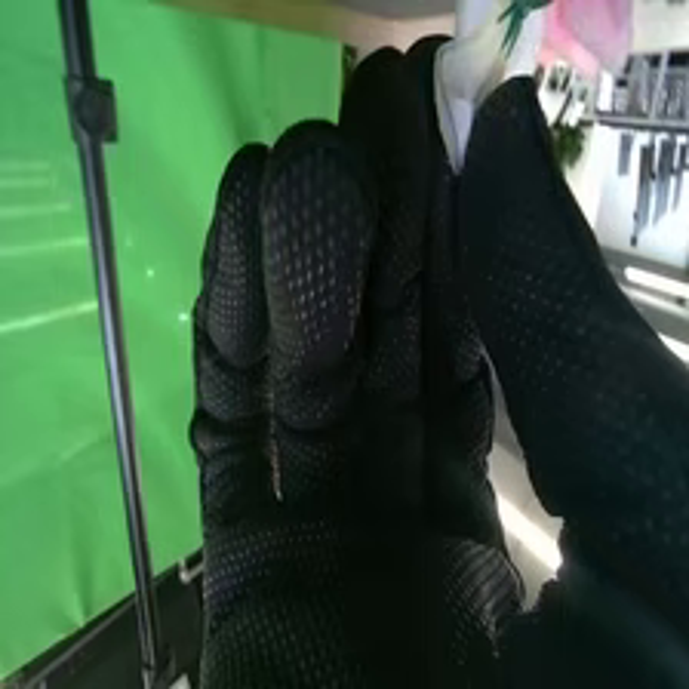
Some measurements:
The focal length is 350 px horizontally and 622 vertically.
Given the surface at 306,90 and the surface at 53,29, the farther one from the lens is the surface at 306,90.
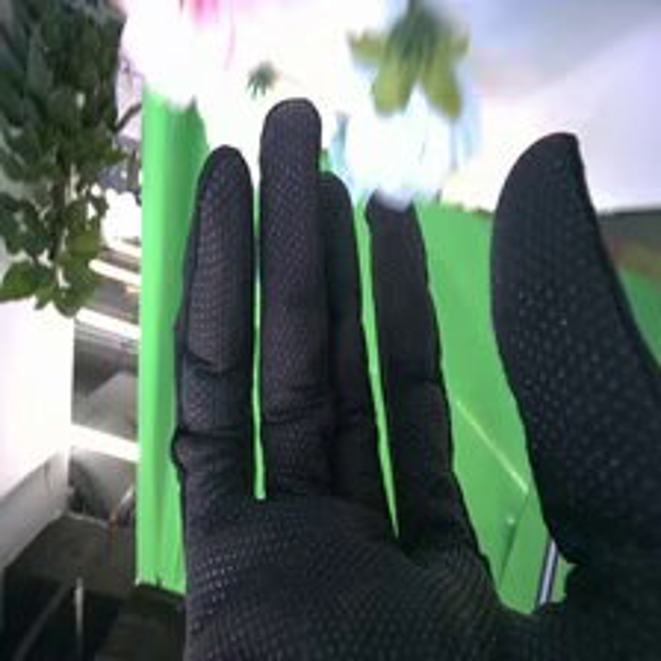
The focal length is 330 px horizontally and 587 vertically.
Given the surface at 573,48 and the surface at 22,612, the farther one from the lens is the surface at 22,612.
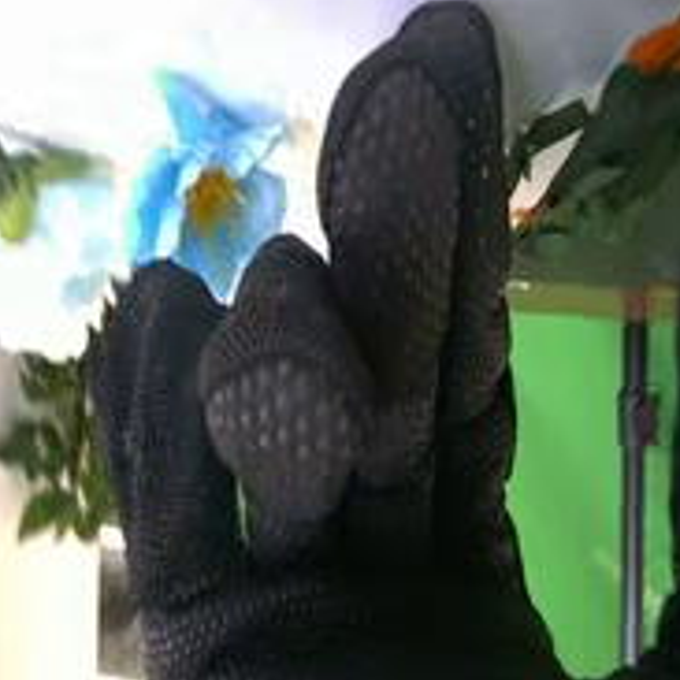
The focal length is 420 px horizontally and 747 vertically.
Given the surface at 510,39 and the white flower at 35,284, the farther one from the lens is the white flower at 35,284.
